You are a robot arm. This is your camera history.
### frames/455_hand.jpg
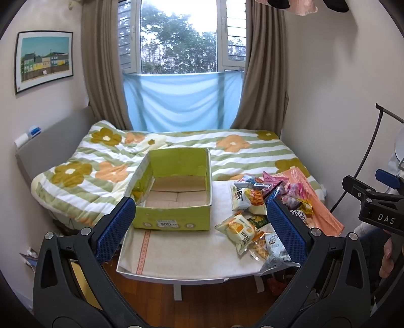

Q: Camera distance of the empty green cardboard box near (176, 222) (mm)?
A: 416
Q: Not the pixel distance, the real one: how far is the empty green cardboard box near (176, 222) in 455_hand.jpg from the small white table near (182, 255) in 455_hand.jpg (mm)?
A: 103
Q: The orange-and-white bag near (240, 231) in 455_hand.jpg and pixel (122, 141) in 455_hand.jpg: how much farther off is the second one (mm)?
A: 966
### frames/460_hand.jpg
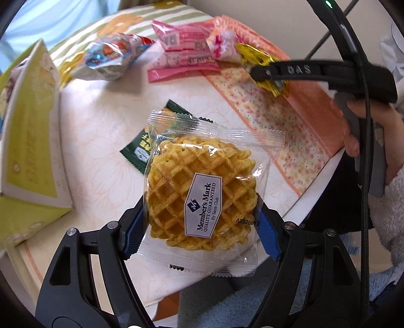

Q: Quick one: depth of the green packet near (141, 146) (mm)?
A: 183
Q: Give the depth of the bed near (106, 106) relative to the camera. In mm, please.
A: 199
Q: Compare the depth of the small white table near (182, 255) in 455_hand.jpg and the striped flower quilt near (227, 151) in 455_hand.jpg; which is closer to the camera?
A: small white table
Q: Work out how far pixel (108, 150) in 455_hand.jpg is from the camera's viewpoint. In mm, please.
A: 1173
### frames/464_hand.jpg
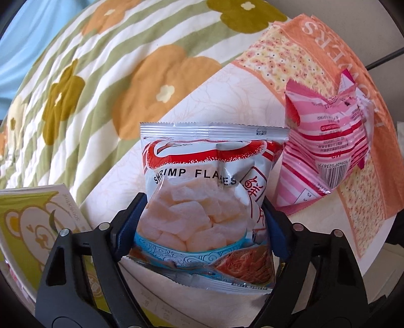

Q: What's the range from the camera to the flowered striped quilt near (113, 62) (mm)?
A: 360
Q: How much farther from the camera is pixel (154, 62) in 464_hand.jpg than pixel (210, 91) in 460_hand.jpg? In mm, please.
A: 125
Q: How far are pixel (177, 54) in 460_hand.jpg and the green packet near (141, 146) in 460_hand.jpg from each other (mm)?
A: 152
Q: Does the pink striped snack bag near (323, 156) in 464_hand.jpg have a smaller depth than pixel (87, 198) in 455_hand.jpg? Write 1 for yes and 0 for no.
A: 1
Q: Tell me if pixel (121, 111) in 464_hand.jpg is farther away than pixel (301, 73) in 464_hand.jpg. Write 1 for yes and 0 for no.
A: 1
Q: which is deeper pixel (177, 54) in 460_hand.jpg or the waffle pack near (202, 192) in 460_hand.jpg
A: pixel (177, 54) in 460_hand.jpg
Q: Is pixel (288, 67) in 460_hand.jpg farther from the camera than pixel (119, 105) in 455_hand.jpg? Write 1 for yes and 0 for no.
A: 0
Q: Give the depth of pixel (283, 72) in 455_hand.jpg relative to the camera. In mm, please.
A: 1327
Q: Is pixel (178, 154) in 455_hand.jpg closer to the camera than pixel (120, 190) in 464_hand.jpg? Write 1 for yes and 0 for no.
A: 0
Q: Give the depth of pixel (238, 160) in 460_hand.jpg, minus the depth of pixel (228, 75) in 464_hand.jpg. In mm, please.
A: -60
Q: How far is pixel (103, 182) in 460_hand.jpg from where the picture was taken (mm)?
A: 162
